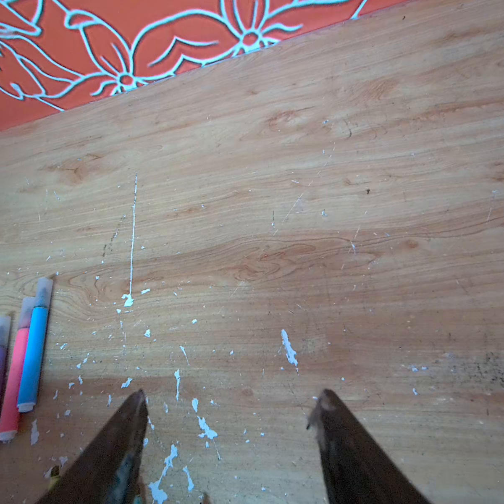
Would a small move of the gripper to the camera's left take it farther from the pink pen at pixel (10, 415)?
=> no
Sweeping your gaze up the frame from its lower edge, which would you notice first, the translucent pen cap at pixel (29, 301) or the blue pen at pixel (29, 382)?
=> the blue pen
Suppose the translucent pen cap at pixel (29, 301) gets bumped rightward in the photo. Does that move it toward the centre?
=> yes
I want to add a text label beside the translucent pen cap at pixel (29, 301) on its side away from the gripper. Should it go to the left or right of the translucent pen cap at pixel (29, 301)?
=> left
